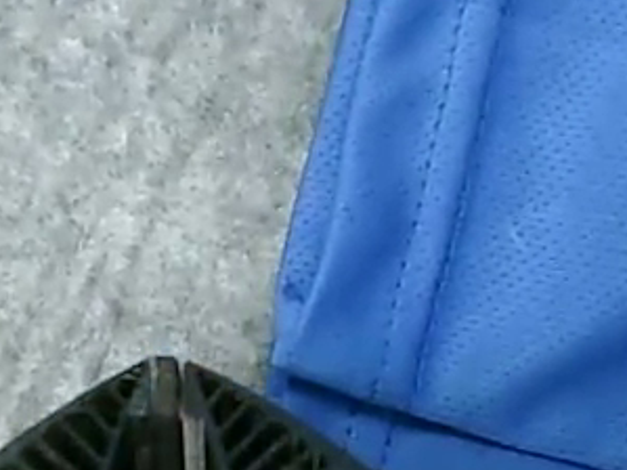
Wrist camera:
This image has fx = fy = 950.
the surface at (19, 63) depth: 0.142 m
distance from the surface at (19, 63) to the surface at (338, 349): 0.065 m
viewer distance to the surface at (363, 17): 0.138 m
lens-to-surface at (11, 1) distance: 0.142 m
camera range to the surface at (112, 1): 0.143 m
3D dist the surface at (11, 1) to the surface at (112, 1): 0.016 m
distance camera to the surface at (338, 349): 0.129 m
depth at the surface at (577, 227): 0.133 m
